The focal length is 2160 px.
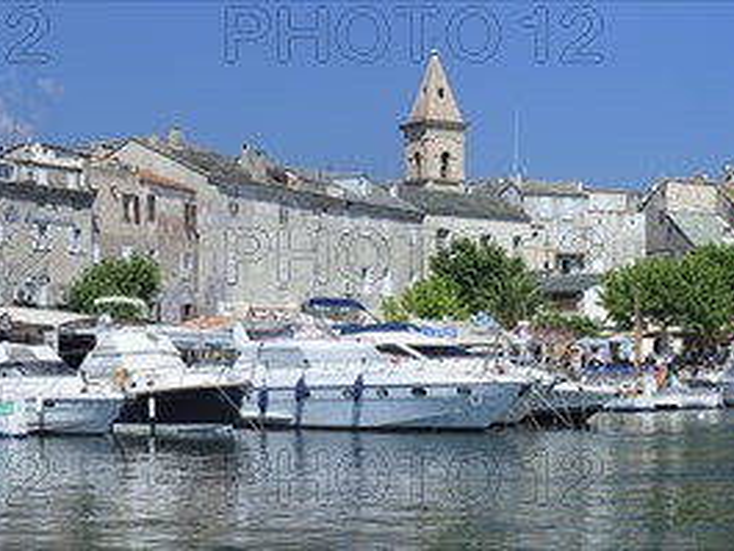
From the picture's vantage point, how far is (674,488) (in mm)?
41812

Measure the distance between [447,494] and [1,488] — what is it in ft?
28.0

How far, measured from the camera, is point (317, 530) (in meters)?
33.8

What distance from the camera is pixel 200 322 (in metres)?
76.2

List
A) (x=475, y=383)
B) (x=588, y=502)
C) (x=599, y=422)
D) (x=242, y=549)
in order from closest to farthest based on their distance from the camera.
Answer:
(x=242, y=549) → (x=588, y=502) → (x=475, y=383) → (x=599, y=422)

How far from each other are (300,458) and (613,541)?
760 inches

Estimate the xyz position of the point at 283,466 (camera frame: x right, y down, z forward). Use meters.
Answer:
(-1.83, 4.23, 48.07)

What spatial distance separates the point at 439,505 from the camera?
38.1 metres

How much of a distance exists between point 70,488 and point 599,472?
11577mm

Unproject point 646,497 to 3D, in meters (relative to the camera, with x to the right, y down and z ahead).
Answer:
(5.18, 4.11, 39.86)

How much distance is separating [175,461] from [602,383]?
29.6 meters

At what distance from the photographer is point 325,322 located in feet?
227

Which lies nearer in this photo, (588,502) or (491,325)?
(588,502)

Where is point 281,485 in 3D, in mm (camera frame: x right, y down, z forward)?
(-1671, 4108, 42393)

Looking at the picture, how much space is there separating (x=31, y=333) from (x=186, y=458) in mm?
25088

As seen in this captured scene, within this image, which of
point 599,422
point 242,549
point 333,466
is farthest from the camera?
point 599,422

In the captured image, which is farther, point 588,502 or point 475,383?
point 475,383

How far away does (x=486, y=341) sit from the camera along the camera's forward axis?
67.9m

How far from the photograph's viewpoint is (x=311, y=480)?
4386cm

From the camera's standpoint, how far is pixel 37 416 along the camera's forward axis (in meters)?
59.4

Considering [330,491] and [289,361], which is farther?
[289,361]

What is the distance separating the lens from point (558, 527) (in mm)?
34224

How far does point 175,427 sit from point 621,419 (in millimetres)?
19971
